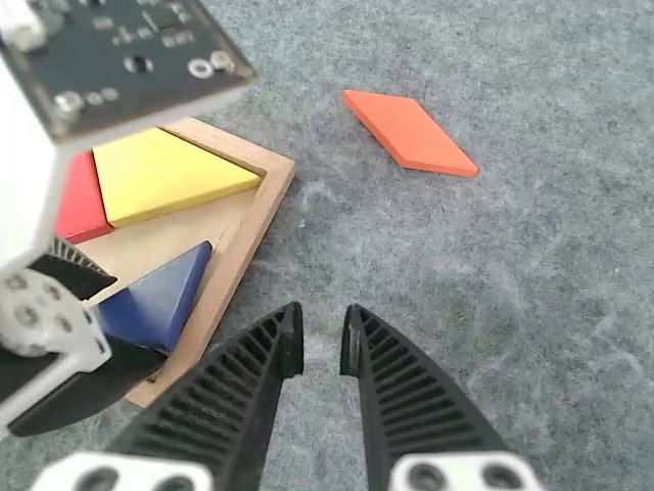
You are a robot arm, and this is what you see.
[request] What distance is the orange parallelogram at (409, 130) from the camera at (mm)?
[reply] Around 224 millimeters.
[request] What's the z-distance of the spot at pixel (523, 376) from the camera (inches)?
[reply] Around 8 inches.
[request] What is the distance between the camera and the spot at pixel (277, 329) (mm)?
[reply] Around 117 millimeters.
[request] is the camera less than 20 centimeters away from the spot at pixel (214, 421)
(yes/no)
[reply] Yes.
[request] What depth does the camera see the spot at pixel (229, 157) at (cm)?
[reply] Around 21 centimeters.
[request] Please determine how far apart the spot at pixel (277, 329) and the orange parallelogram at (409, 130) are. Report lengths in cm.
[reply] Around 14 centimeters.
